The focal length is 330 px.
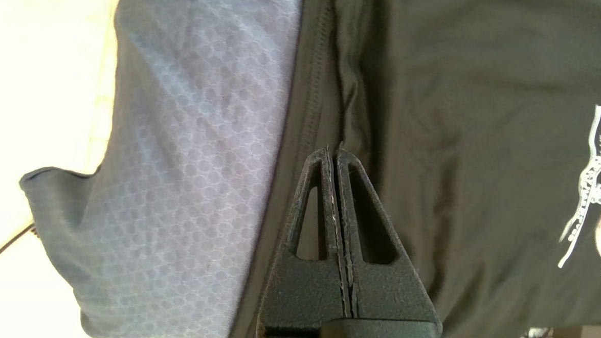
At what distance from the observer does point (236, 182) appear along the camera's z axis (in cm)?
19.6

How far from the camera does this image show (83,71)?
67.8cm

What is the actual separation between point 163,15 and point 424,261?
243 mm

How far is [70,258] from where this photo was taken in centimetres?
22.8

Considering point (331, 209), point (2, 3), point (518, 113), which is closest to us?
point (331, 209)

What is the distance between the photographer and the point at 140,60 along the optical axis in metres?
0.20

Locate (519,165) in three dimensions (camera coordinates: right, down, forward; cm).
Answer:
(18.9, -0.3, 28.4)

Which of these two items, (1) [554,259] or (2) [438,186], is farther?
(1) [554,259]

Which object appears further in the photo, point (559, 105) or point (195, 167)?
point (559, 105)

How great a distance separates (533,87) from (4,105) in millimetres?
840

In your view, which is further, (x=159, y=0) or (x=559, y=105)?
(x=559, y=105)

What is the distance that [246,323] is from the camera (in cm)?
22.1

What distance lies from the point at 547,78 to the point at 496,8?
0.09m

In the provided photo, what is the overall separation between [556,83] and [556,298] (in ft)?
0.76

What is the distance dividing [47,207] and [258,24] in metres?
0.21

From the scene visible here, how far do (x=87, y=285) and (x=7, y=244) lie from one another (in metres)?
0.62

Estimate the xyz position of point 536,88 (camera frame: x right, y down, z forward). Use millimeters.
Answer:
(203, -69, 284)

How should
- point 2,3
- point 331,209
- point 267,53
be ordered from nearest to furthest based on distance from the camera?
point 331,209, point 267,53, point 2,3

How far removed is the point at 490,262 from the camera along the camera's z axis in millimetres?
290

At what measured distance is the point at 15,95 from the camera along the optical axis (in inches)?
25.06

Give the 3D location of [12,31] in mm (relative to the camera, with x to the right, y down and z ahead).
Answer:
(-545, -259, 628)

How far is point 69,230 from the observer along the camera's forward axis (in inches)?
8.77

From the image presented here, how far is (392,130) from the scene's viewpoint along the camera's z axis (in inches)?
8.21
